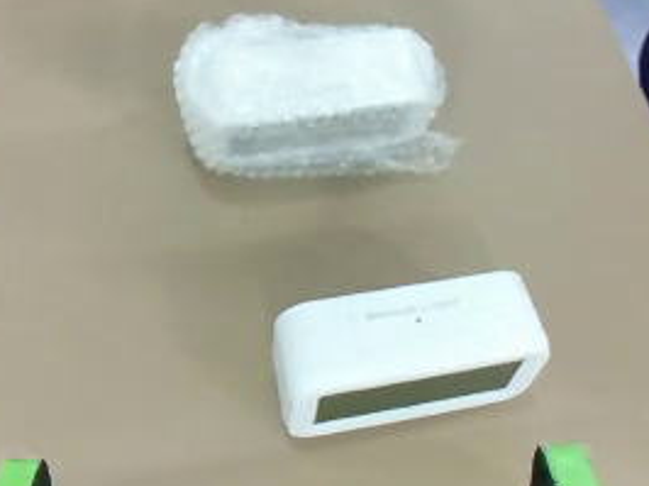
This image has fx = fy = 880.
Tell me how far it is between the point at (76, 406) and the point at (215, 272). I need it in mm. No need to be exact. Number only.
114

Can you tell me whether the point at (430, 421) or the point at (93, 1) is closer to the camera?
point at (430, 421)

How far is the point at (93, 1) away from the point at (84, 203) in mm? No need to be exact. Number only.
177

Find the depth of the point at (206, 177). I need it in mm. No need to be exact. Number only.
553

